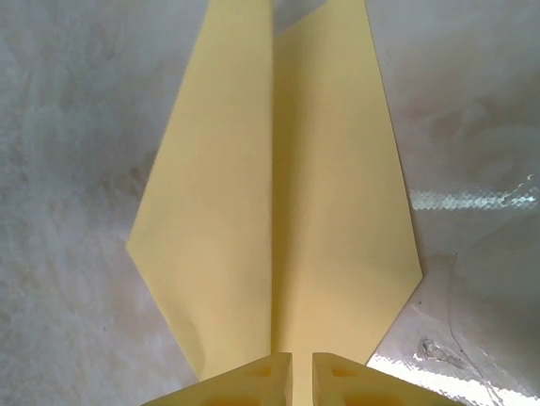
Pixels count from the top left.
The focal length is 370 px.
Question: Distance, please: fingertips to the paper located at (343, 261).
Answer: 4.6 centimetres.

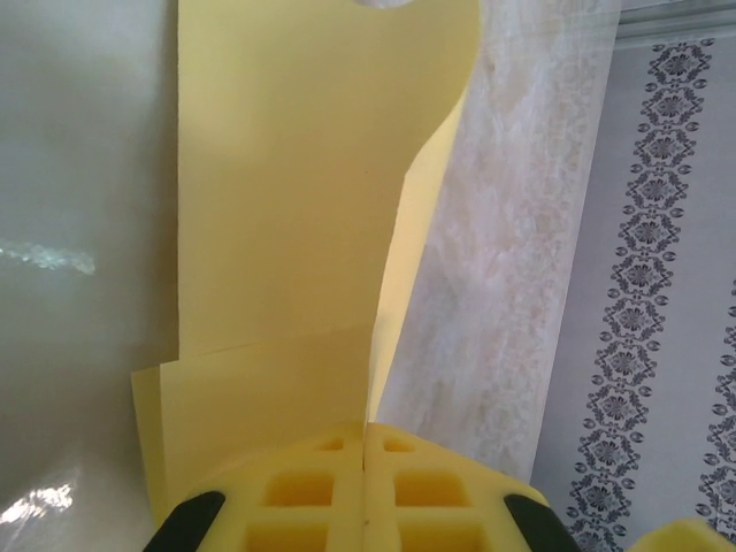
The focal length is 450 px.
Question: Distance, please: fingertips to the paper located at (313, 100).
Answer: 8.8 centimetres.

